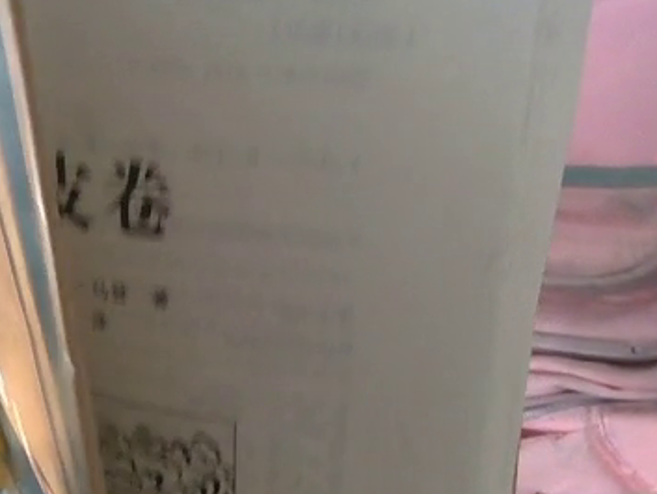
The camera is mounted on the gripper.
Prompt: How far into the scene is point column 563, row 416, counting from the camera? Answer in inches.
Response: 12.2 inches.

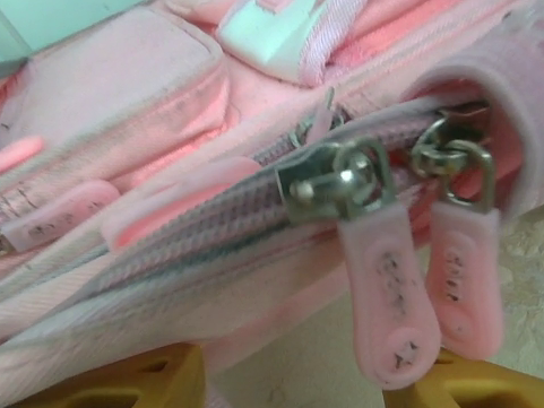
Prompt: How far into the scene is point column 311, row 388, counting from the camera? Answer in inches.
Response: 7.2 inches.

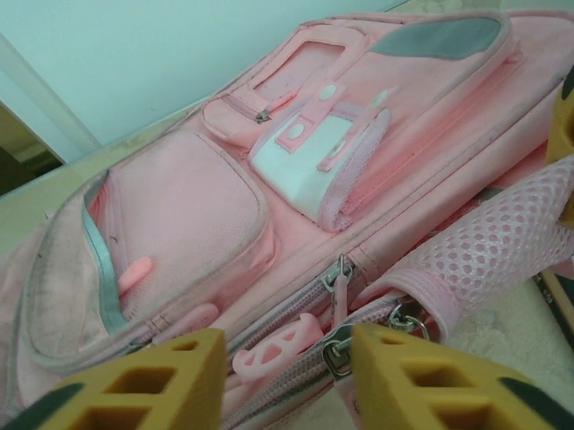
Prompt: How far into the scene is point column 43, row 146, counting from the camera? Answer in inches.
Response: 20.8 inches.

